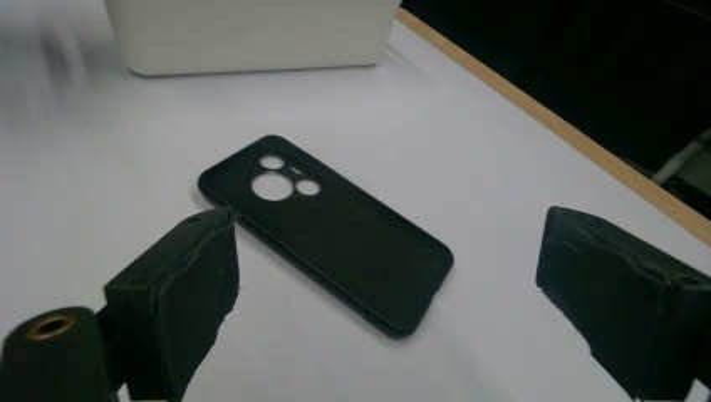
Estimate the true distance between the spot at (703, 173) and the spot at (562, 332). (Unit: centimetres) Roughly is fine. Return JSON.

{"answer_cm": 157}

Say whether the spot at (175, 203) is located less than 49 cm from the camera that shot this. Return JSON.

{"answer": true}

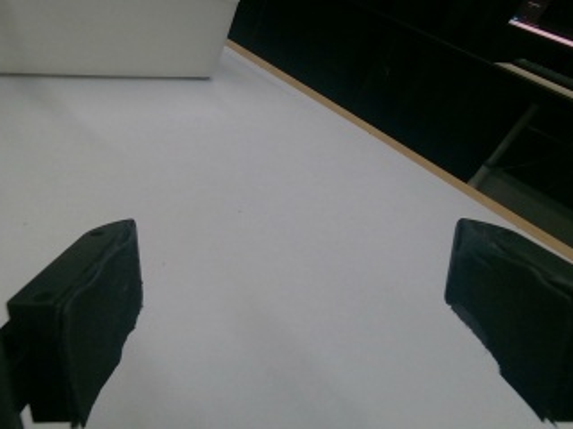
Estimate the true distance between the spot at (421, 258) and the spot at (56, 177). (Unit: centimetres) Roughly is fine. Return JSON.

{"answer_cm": 27}

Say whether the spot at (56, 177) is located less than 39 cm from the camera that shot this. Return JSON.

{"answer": true}

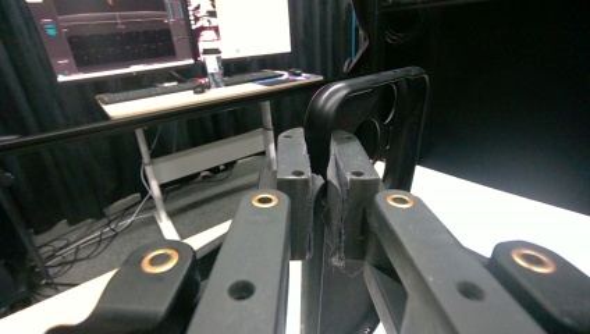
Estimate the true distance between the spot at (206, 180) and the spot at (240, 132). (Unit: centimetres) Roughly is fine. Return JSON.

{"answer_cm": 43}

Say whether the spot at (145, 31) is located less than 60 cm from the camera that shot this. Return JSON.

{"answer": false}

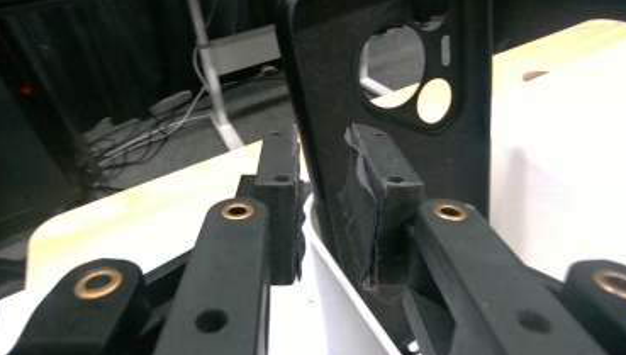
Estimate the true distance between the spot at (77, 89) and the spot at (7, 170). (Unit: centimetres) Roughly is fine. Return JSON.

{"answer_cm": 68}

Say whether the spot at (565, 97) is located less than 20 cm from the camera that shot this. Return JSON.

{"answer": false}

